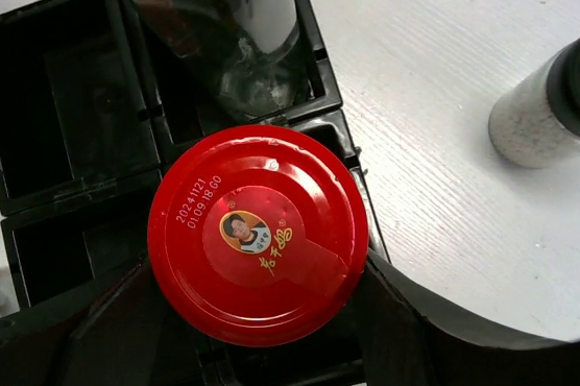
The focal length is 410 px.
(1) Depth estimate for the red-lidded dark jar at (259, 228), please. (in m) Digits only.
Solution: 0.121
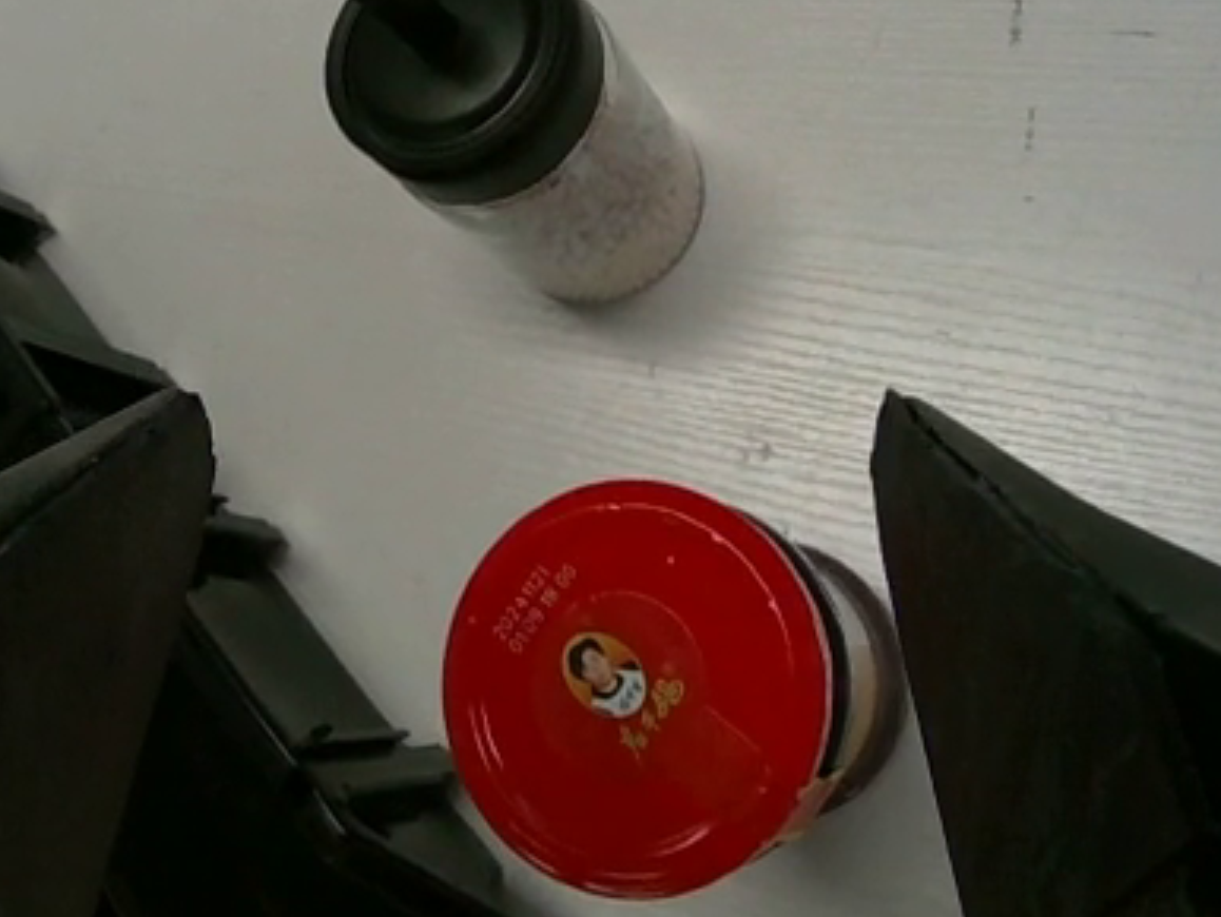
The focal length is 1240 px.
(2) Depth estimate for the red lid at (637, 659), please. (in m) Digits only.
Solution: 0.201
